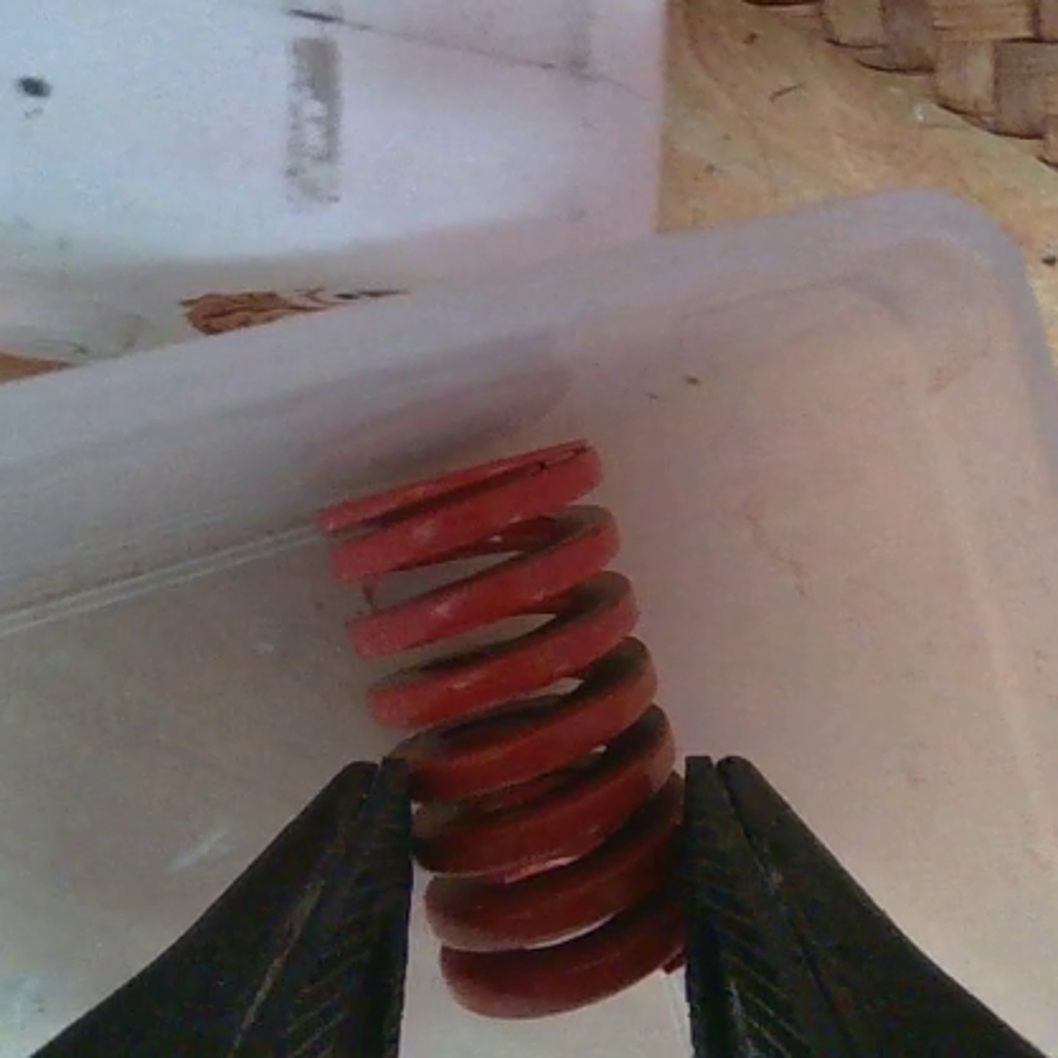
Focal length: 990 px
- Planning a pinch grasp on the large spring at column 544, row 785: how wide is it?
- 23 mm
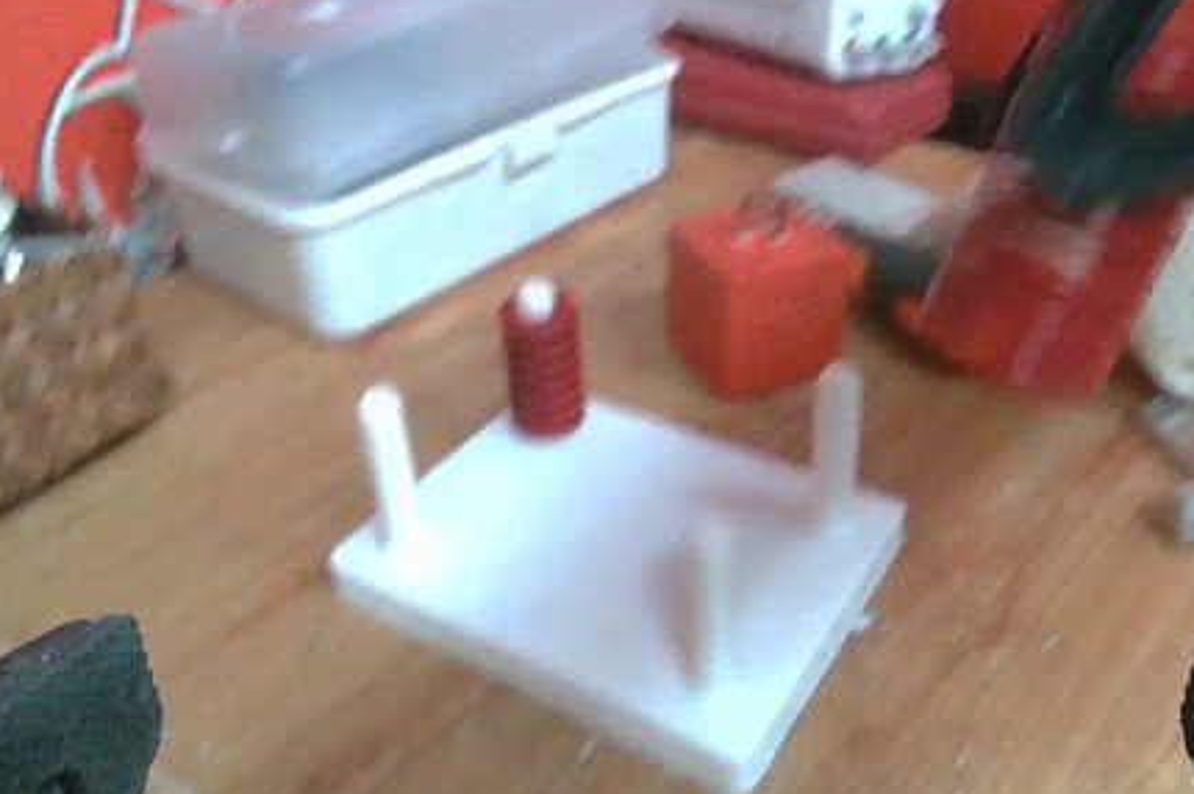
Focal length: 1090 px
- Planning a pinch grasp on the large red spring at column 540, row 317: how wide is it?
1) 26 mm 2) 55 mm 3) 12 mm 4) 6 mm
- 1
